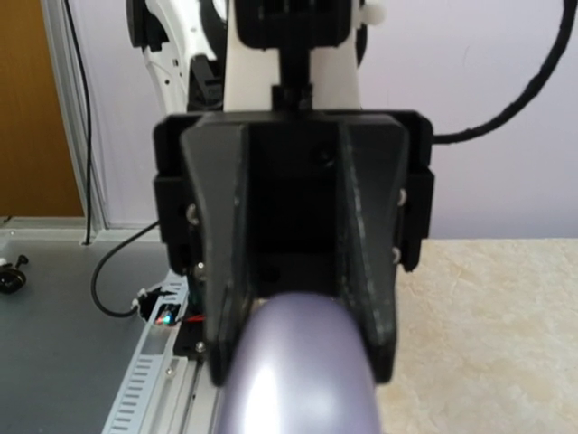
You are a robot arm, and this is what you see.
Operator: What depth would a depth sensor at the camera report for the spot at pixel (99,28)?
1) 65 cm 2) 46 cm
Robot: 1)
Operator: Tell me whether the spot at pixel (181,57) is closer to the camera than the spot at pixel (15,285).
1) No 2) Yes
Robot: 2)
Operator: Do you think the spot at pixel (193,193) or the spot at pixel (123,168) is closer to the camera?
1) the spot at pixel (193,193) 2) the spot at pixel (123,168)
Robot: 1)
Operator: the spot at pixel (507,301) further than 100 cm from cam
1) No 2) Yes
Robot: 1)
